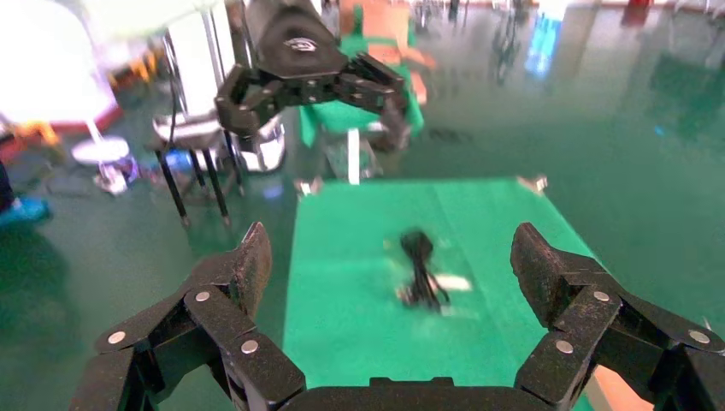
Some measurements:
From the viewpoint, pixel x=324, y=211 is farther than pixel x=497, y=364 by approximately 30.5 centimetres.
Of pixel x=513, y=306 and pixel x=411, y=188, the shallower in depth is pixel x=513, y=306.
From the lens, pixel x=447, y=306 is about 62.9 centimetres away.
The direct distance between pixel x=411, y=188 and pixel x=433, y=261 works out to 25.7 centimetres.
The estimated depth of pixel x=333, y=223 from the camera is 81.5 centimetres.
The camera sees pixel x=433, y=261 at a depth of 72.0 centimetres.
